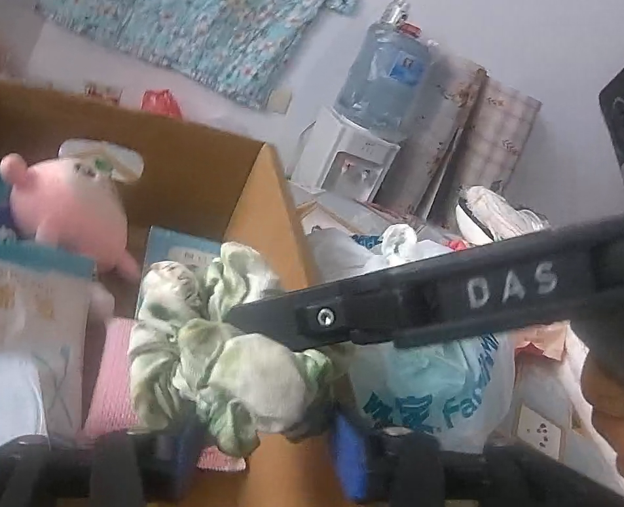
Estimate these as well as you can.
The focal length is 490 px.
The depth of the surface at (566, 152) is 2.06 metres.
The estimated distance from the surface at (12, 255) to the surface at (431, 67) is 1.81 metres.
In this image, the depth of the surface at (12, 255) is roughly 0.25 metres.
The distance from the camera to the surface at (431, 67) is 1.77 metres.
